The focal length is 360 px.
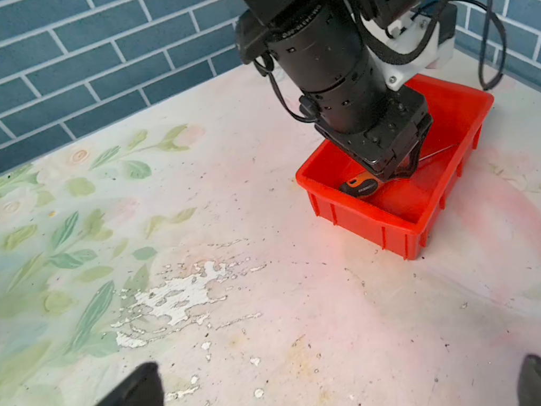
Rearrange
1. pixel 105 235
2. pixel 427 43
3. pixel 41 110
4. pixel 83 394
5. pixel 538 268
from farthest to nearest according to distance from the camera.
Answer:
pixel 41 110 > pixel 105 235 > pixel 83 394 > pixel 538 268 > pixel 427 43

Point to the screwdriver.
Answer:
(358, 187)

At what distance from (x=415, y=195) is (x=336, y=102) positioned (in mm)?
188

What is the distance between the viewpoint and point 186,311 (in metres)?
0.368

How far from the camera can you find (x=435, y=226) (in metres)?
0.342

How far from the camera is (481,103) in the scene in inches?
13.75

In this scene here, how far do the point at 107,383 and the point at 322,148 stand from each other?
27.1cm

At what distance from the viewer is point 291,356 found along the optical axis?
314 mm

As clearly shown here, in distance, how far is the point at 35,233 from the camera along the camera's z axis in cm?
49.2

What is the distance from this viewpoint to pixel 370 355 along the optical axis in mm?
295

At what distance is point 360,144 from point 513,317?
186mm

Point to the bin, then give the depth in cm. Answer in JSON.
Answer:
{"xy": [372, 219], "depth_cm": 30.3}

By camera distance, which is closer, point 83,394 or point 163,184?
point 83,394

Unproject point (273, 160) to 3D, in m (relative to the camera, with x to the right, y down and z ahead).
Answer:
(0.008, -0.052, 0.460)

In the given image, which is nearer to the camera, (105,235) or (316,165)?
(316,165)

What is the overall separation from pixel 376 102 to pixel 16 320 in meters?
0.407

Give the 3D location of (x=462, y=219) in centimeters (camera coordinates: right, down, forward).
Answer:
(19.5, 1.6, 33.8)

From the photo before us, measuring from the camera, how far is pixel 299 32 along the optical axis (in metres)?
0.194

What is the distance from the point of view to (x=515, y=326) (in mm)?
272
